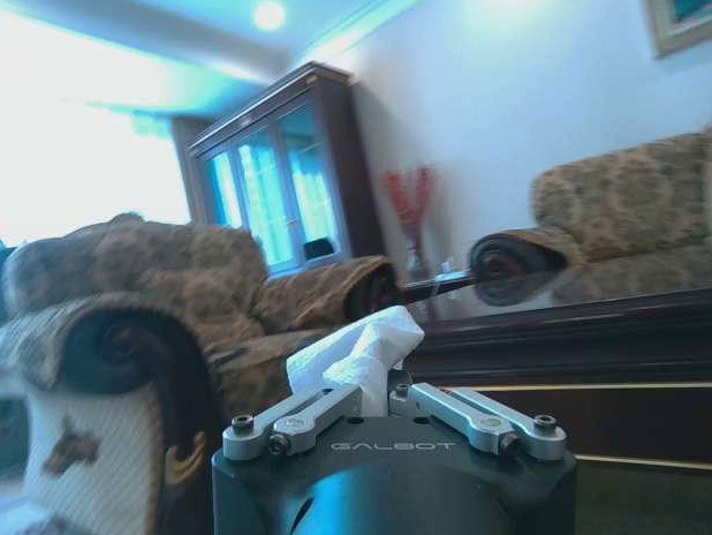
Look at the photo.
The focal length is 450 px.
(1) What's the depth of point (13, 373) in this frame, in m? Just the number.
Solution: 1.001
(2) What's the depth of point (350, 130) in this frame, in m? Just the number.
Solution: 3.242
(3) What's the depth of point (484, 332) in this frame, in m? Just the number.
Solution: 0.598
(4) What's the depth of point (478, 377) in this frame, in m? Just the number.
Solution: 0.635
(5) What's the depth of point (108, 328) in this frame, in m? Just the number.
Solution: 0.946
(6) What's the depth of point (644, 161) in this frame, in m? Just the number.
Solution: 2.045
